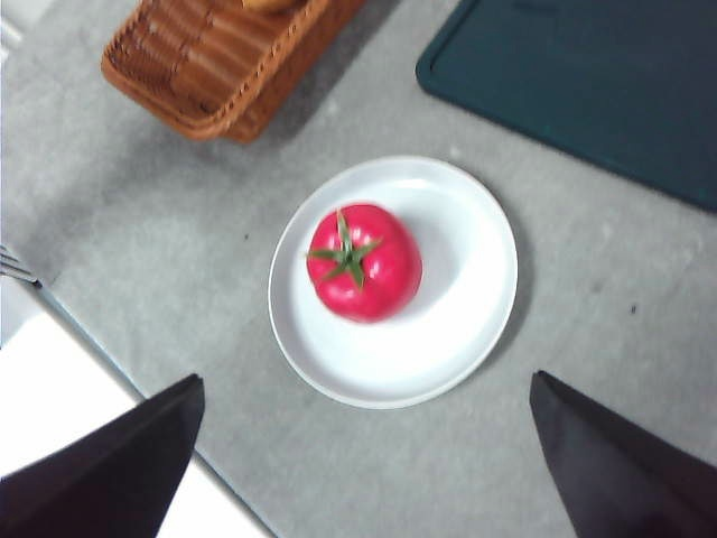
[request] What's the horizontal offset of the shallow white plate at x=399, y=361 from the tool tip in this view? Use centimeters.
[reply] Right 2.2 cm.
[request] The tomato: how far in front of the fingers, along the direction the hand points? Use centimeters.
[reply] 18.9 cm.
[request] What lateral offset do the fingertips have to make up to be aligned with the tomato? Use centimeters.
[reply] Left 0.2 cm.
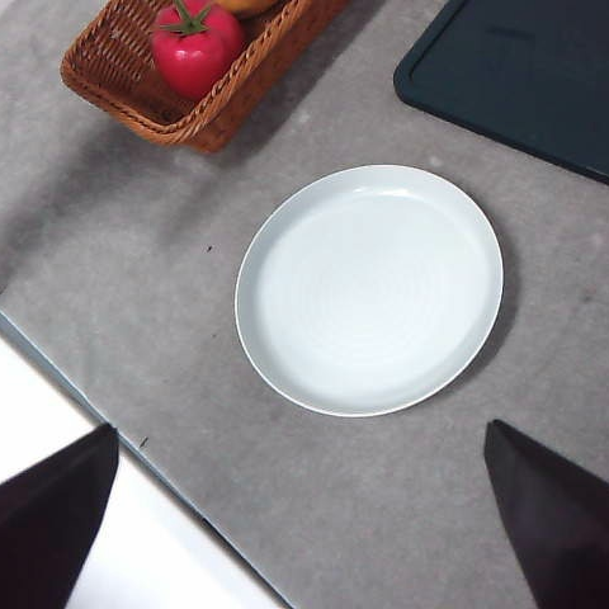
[request] What's the horizontal offset of the shallow white plate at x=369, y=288 from the tool tip in this view? Use centimeters.
[reply] Right 4.7 cm.
[request] The shallow white plate: how far in front of the fingers, along the direction the hand points? Use centimeters.
[reply] 27.2 cm.
[request] What lateral offset do the fingertips have to make up to be aligned with the tomato at x=197, y=41? Use centimeters.
[reply] Left 8.4 cm.
